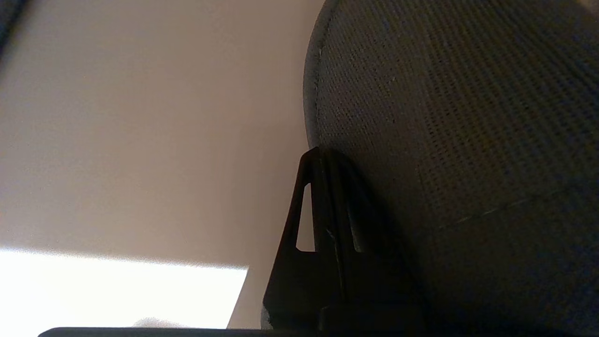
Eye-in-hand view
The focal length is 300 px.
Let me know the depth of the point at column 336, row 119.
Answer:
About 4.6 in.
